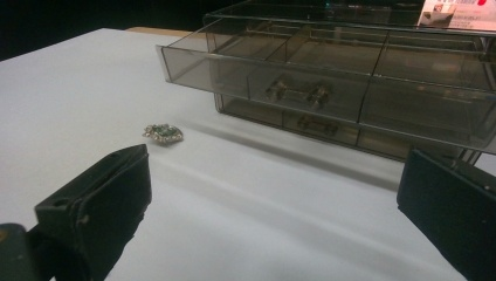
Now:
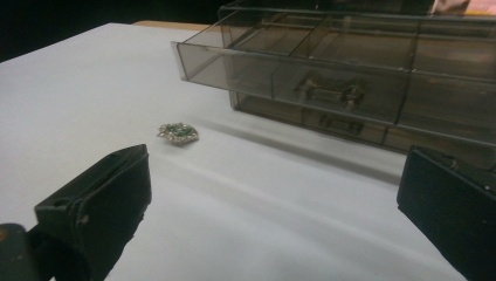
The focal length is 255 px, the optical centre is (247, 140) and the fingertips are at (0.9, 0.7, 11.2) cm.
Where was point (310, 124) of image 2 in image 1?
[290, 127]
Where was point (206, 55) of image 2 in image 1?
[191, 59]
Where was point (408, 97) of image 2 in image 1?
[371, 99]
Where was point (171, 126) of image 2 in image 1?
[157, 127]
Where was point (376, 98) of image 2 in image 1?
[340, 99]
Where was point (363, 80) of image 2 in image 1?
[328, 82]
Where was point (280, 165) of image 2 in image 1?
[259, 165]
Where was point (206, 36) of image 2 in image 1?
[191, 41]
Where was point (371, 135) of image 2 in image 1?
[346, 137]
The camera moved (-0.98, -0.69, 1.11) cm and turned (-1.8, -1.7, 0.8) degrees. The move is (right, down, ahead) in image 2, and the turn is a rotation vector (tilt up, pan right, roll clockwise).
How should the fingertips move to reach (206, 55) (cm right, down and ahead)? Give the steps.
In image 1: (191, 59)
Lens distortion: small
With the camera's turn undone = (191, 59) rotated by (1.8, 1.7, -0.8) degrees = (197, 51)
Shift in x = 197 - 206 = -9 px, too small to triangulate
Depth: about 16.8 cm
Right of the camera = (x - centre x) * depth / focal length = (206 - 247) * 16.8 / 255 = -2.7 cm
Down from the camera = (y - centre y) * depth / focal length = (55 - 140) * 16.8 / 255 = -5.6 cm
Offset = (right, down, depth) - fingertips = (-2.7, -5.6, 16.8) - (0.9, 0.7, 11.2) = (-3.6, -6.3, 5.6) cm
If I closed now, would that point be between the fingertips? no
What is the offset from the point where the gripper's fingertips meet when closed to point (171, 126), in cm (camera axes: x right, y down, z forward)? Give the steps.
In image 1: (157, 127)
Lens distortion: small
With the camera's turn undone = (157, 127) rotated by (1.8, 1.7, -0.8) degrees = (165, 120)
Shift in x = 165 - 171 = -6 px, too small to triangulate
Depth: about 25.6 cm
Right of the camera = (x - centre x) * depth / focal length = (171 - 247) * 25.6 / 255 = -7.6 cm
Down from the camera = (y - centre y) * depth / focal length = (126 - 140) * 25.6 / 255 = -1.4 cm
Offset = (right, down, depth) - fingertips = (-7.6, -1.4, 25.6) - (0.9, 0.7, 11.2) = (-8.5, -2.1, 14.4) cm
If I closed now, would that point be between the fingertips? no
